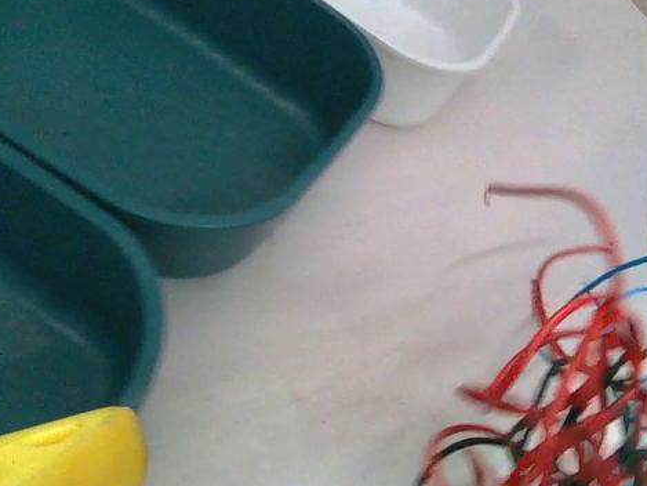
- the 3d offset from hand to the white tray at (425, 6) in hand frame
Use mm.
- Should be 17 millimeters to the right, 48 millimeters up and 389 millimeters forward.
